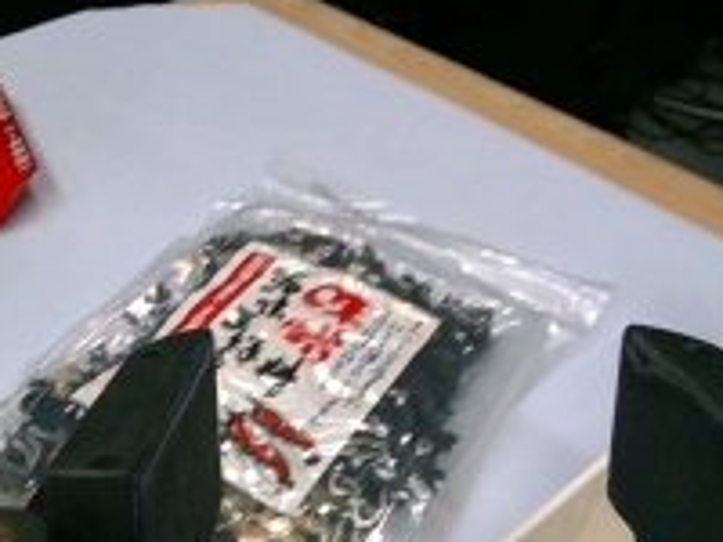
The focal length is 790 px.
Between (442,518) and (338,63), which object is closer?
(442,518)

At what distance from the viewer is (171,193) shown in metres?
0.441

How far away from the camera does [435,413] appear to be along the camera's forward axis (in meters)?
0.302

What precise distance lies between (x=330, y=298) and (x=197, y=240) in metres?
0.085

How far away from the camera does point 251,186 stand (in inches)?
17.63

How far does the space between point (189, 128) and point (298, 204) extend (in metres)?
0.119

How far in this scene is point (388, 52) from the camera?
62.0 cm

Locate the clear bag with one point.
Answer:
[251,384]

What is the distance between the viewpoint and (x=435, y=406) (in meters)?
0.304

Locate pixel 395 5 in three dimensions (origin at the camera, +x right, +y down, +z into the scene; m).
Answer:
(0.069, -0.537, 1.640)

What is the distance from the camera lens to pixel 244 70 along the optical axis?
55.9cm

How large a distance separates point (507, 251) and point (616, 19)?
1374mm

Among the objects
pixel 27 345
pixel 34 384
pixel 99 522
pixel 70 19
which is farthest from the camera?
pixel 70 19

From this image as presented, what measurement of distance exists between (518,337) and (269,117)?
24.6 cm

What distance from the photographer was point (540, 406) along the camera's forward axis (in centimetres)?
32.7

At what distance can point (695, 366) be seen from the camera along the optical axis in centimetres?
8.7

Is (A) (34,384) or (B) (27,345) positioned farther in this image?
(B) (27,345)

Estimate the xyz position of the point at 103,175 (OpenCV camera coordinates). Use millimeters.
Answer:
(-149, -55, 455)
